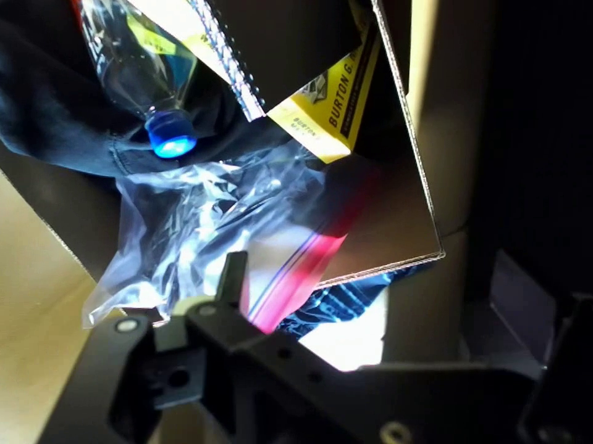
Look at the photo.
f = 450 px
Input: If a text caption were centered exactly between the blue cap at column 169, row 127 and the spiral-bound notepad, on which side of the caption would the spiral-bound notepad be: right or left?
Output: Right
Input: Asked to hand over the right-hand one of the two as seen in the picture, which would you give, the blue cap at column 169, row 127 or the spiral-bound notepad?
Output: The spiral-bound notepad
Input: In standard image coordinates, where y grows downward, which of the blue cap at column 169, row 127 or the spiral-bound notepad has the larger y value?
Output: The blue cap
